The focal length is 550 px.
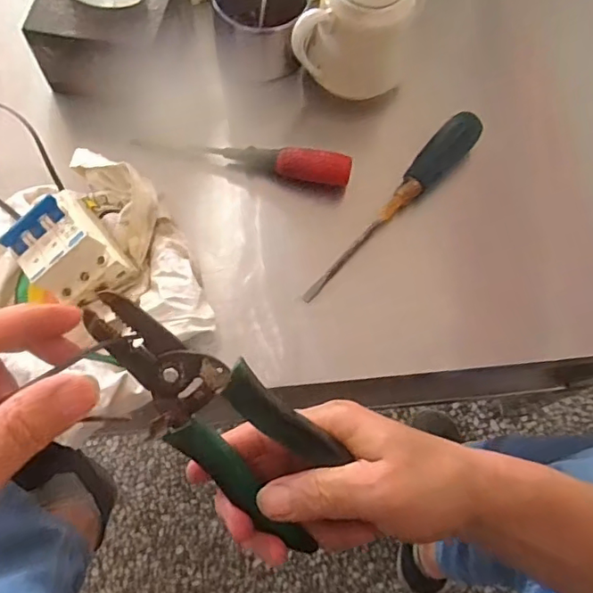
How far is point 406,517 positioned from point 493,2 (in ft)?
4.176

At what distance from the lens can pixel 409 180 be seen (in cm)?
49.6

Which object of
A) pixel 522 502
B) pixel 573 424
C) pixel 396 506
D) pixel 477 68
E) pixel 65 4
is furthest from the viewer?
pixel 477 68

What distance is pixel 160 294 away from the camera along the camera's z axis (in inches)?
16.45

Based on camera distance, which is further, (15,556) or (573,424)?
(573,424)

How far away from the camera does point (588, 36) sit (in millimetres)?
707

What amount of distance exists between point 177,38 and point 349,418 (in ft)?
1.406

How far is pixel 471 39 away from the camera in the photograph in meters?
1.365

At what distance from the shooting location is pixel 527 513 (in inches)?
11.69

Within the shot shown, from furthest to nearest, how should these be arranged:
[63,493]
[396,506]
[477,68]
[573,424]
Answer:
[477,68] > [573,424] > [63,493] > [396,506]

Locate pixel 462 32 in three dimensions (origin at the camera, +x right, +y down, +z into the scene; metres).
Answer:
(0.411, -0.658, 1.391)

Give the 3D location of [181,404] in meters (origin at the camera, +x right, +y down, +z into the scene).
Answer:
(-0.058, 0.054, 0.278)

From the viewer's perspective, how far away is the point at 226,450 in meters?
0.285

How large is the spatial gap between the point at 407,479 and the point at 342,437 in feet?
0.119

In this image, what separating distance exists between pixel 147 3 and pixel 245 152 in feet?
0.504

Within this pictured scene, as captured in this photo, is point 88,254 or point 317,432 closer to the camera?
point 317,432

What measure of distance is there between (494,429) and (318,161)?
0.591 m

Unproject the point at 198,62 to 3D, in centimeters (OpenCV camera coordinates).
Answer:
(-10.1, -23.8, 55.9)

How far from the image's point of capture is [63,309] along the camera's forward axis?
24.2cm

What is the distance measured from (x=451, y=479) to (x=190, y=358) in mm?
142

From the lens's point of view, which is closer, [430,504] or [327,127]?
[430,504]

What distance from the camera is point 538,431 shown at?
0.894m

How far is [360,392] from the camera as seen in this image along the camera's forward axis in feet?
2.967
